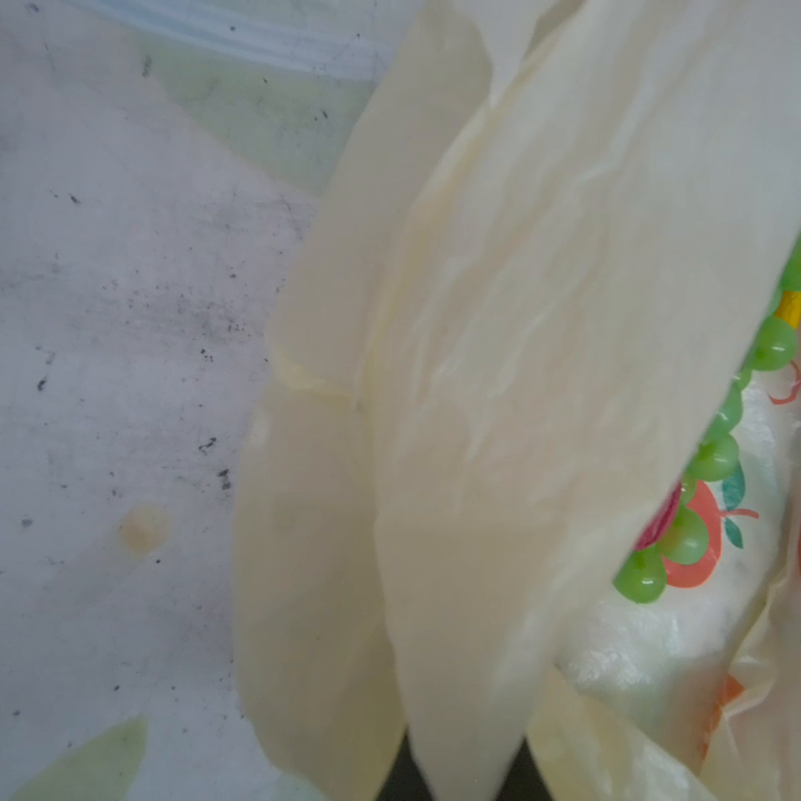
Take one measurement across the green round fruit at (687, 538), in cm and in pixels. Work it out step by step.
Real span: about 1.7 cm
Opposite edges: (673, 561), (701, 516)
Apparent span = sqrt((701 - 673)^2 + (561 - 516)^2) = 53 px
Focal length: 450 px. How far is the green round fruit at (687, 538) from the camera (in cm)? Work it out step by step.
Depth = focal length * real span / apparent span = 450 * 1.7 / 53 = 14.4 cm
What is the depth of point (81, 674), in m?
0.12
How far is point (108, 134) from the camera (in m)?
0.15
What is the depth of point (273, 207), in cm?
16.0
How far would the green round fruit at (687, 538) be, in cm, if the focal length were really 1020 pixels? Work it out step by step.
Depth = focal length * real span / apparent span = 1020 * 1.7 / 53 = 32.7 cm
